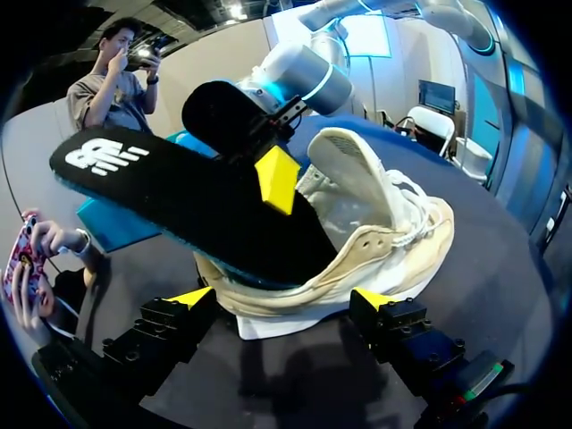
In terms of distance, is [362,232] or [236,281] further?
[236,281]

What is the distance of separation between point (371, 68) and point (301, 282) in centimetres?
205.8

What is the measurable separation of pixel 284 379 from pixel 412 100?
2.863 metres

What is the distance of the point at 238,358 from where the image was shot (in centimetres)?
14.9

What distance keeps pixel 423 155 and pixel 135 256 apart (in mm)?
727

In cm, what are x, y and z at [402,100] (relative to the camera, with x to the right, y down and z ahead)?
(150.7, -150.8, 170.7)

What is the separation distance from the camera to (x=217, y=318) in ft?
0.614

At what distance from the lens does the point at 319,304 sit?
124mm

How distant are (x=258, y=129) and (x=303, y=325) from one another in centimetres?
18.8

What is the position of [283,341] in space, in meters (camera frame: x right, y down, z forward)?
(-0.001, 0.121, 0.159)

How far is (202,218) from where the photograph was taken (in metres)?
0.078

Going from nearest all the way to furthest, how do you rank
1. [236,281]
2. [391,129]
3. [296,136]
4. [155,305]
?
[155,305] < [236,281] < [296,136] < [391,129]

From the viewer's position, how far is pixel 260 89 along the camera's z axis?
21.8 cm

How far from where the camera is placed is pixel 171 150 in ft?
0.247

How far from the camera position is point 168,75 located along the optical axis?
154.4 centimetres

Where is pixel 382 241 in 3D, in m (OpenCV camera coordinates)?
(0.063, 0.015, 0.109)

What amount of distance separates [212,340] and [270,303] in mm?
115

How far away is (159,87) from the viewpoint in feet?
5.312

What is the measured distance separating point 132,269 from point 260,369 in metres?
0.304

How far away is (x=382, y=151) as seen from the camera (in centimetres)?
42.8

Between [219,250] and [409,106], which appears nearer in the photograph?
[219,250]

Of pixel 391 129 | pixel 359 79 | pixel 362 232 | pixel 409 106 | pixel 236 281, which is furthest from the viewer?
pixel 409 106

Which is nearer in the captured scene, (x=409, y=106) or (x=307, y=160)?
(x=307, y=160)
